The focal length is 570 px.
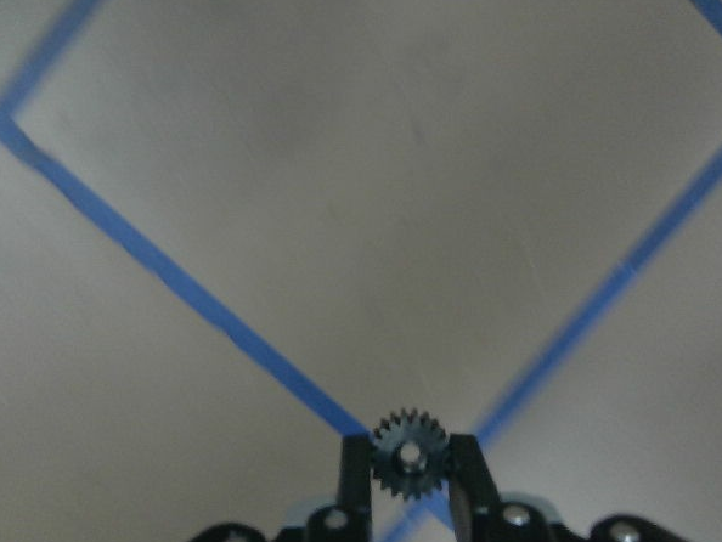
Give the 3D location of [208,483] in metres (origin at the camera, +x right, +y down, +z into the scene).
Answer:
(-0.069, 0.095, 0.255)

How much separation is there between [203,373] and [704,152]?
9.53 inches

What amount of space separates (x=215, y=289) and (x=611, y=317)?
17.7 cm

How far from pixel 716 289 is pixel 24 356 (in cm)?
30.9

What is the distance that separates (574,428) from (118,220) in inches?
8.79

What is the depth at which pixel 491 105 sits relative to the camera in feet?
0.789

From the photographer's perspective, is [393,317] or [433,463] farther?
[393,317]

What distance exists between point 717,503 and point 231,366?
0.793ft

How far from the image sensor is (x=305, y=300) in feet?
0.811

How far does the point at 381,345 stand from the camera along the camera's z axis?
25.2 centimetres

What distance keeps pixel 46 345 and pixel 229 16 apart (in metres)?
0.159

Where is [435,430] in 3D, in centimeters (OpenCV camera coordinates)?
(2.0, 4.2, 14.9)

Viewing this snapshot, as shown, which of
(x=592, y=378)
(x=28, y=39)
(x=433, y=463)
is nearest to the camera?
(x=433, y=463)

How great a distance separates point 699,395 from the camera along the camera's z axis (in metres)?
0.263

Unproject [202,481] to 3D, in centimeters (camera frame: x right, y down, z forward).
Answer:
(-7.1, 9.5, 25.5)

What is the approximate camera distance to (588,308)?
0.835 ft

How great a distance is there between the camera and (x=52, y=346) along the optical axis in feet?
0.800

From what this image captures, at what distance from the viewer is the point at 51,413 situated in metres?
0.247

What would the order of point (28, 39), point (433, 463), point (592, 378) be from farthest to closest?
point (592, 378), point (28, 39), point (433, 463)

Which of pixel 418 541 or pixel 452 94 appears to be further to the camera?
pixel 418 541

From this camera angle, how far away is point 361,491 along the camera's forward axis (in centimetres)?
12.5

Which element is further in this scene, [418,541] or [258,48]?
[418,541]

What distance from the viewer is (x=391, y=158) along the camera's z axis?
0.791 feet
